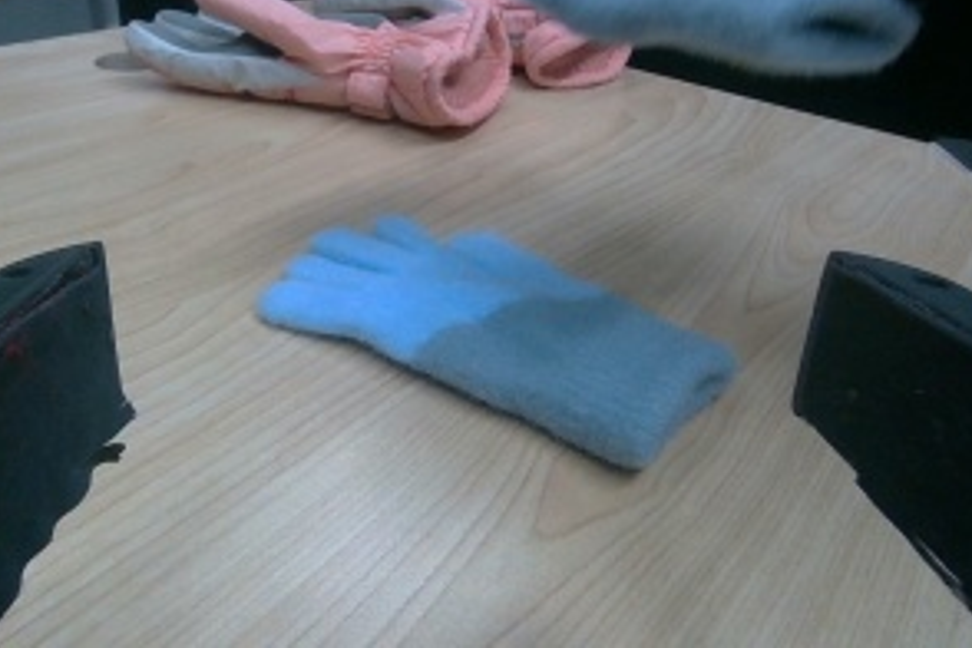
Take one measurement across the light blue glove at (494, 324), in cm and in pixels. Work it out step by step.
Actual size: about 13.1 cm
Edges: (313, 250), (698, 409)
Size in pixels = sqrt((698 - 313)^2 + (409 - 250)^2) = 417 px
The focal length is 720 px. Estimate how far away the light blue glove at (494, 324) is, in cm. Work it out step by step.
Depth = focal length * actual size / size in pixels = 720 * 13.1 / 417 = 22.6 cm
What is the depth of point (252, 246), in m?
0.263
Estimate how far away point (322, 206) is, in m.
0.294
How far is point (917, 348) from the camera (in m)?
0.075
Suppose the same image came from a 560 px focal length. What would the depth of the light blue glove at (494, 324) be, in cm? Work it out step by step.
Depth = focal length * actual size / size in pixels = 560 * 13.1 / 417 = 17.6 cm
